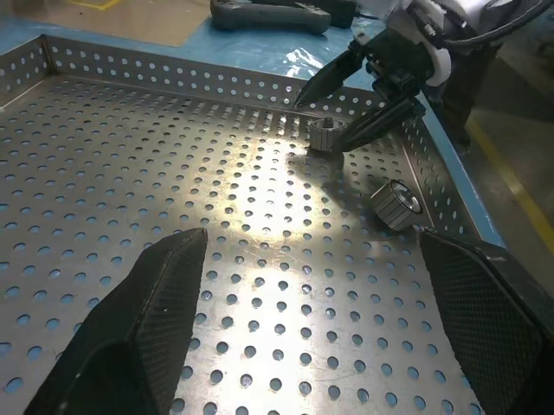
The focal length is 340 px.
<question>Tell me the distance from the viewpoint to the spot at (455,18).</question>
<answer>The range from the camera to the spot at (455,18) is 23.7 centimeters.</answer>
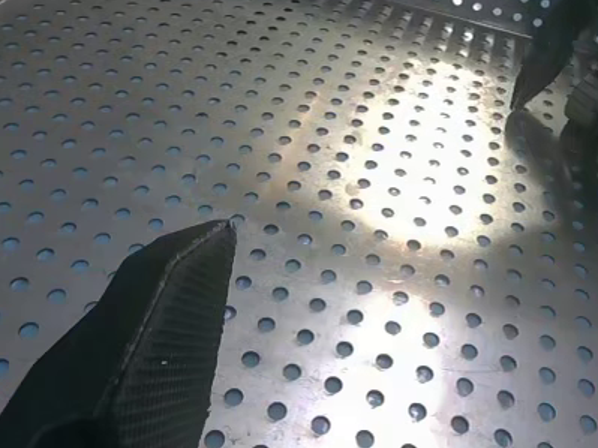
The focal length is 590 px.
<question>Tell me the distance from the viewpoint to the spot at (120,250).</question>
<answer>The range from the camera to the spot at (120,250) is 23.2 centimeters.</answer>
